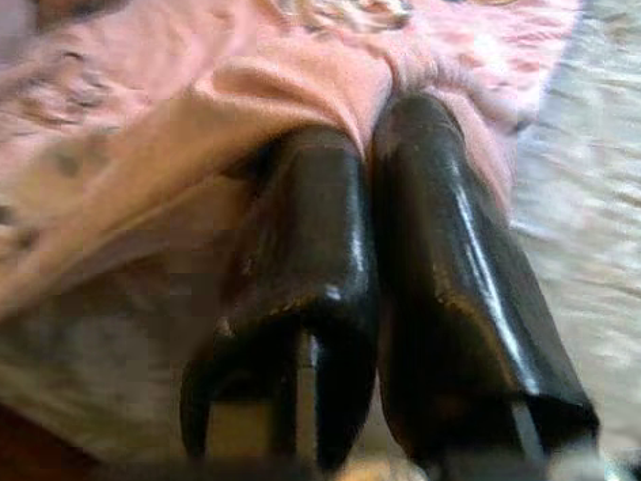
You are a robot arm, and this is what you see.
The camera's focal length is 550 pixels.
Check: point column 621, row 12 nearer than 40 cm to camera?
Nope
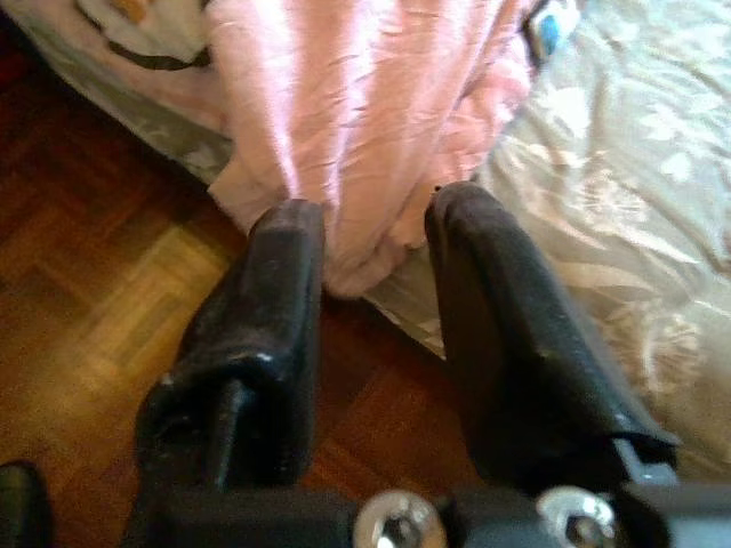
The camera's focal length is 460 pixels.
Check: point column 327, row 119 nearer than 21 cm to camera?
Nope
